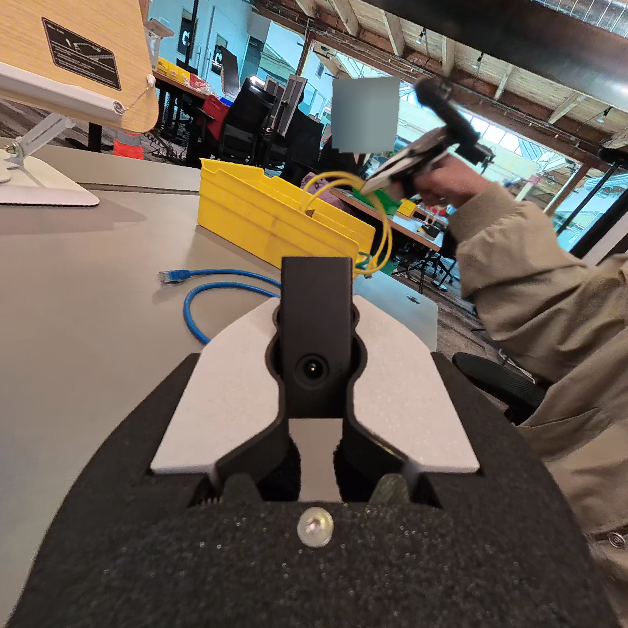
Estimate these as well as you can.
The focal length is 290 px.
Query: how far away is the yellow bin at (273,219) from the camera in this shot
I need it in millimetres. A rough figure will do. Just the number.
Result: 462
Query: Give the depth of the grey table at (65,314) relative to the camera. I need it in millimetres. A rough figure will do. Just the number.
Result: 244
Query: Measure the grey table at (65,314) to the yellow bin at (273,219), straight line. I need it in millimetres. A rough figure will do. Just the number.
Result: 297
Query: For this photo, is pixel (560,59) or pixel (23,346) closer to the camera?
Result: pixel (23,346)
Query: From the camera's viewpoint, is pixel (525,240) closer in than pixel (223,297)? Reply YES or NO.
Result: NO
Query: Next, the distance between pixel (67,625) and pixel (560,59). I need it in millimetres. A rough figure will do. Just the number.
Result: 4736
